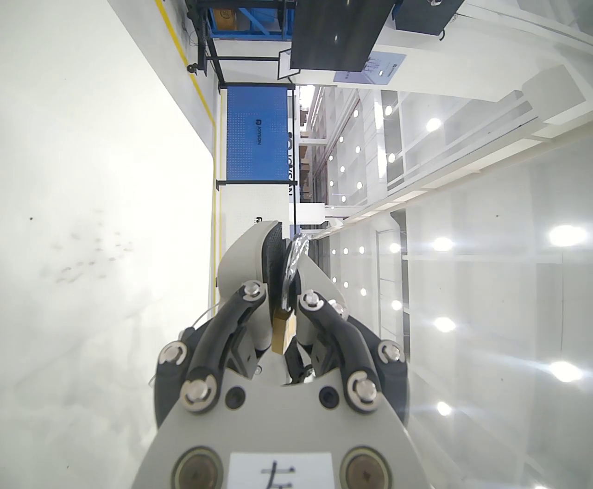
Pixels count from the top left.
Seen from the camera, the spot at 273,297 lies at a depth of 0.12 metres.
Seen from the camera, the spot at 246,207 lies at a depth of 3.33 metres.
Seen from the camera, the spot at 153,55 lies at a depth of 1.47 metres.
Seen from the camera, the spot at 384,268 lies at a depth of 6.35 metres.
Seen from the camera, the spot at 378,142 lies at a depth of 5.63 metres.
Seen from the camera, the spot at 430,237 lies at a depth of 5.35 metres.
